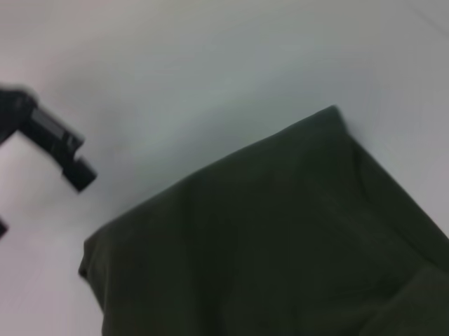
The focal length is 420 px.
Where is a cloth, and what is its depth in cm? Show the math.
Location: (280, 244)
Edge pixels: (111, 221), (432, 221)
Apparent span = 432 - 111 = 321 px
Real span ≈ 24.6 cm
Depth = focal length * real span / apparent span = 420 * 24.6 / 321 = 32.2 cm
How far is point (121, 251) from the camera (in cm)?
30.9
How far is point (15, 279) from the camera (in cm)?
35.7
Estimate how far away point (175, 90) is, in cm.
42.6
